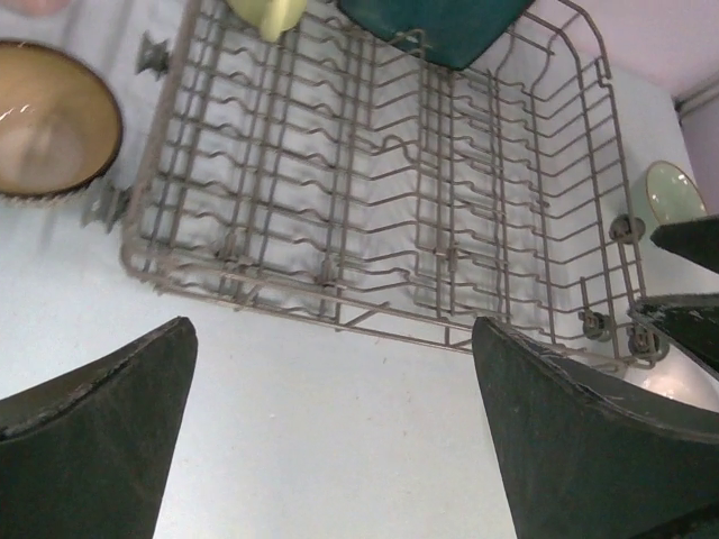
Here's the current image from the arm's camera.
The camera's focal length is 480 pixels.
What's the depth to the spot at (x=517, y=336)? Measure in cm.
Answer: 12.2 centimetres
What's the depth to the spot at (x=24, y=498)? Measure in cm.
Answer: 6.7 centimetres
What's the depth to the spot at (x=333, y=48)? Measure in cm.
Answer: 50.3 centimetres
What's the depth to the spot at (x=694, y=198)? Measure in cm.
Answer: 65.0 centimetres
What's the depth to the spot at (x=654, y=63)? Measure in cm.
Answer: 78.6 centimetres
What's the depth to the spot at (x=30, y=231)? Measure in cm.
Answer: 32.4 centimetres
